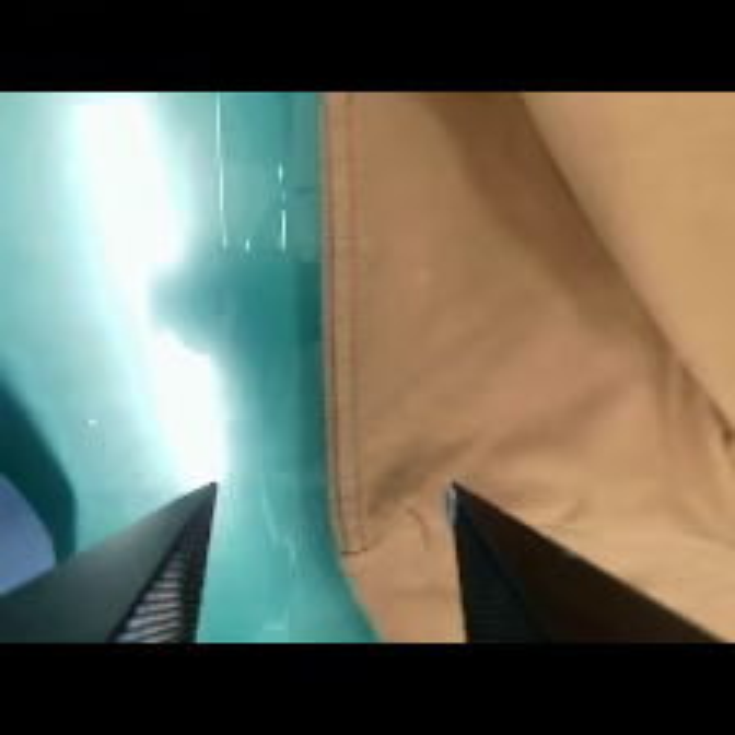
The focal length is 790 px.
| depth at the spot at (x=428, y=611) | 280 mm |
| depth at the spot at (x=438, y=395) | 255 mm |
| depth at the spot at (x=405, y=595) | 278 mm |
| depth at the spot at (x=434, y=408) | 256 mm |
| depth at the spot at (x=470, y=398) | 257 mm |
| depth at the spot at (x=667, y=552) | 282 mm |
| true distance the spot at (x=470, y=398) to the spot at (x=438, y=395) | 11 mm |
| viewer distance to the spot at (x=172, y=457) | 261 mm |
